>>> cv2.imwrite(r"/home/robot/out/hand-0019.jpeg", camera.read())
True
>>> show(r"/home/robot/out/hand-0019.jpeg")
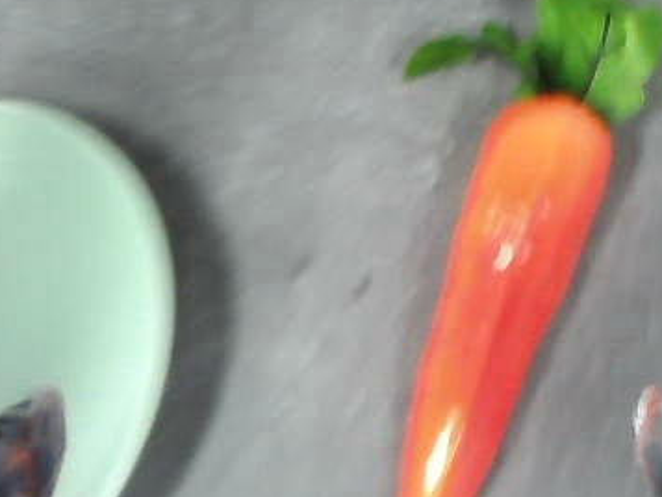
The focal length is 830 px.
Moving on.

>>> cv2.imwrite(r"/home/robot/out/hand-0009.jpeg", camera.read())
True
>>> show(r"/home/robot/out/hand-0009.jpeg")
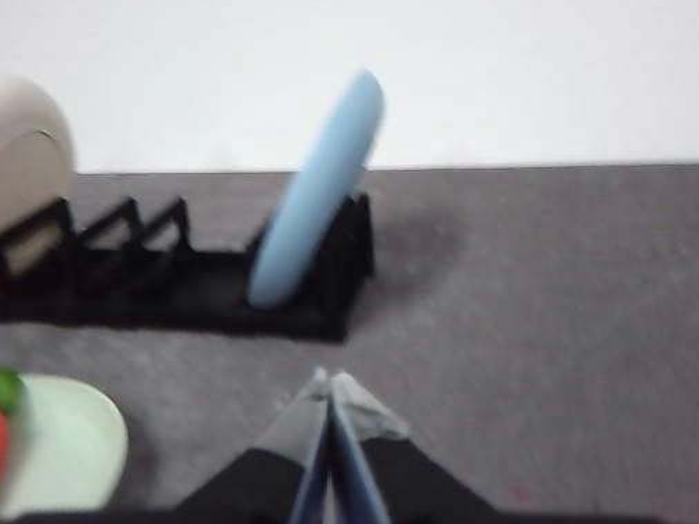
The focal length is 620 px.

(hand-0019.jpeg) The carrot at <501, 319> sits 23.9cm from the camera.
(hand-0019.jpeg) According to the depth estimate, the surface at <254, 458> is 27.5cm from the camera.
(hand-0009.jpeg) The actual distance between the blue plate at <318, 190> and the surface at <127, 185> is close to 53.2cm.
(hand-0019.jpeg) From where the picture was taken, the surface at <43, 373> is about 30.7cm away.
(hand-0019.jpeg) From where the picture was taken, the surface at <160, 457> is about 28.5cm away.
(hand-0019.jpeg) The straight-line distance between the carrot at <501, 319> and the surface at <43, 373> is 16.9cm.
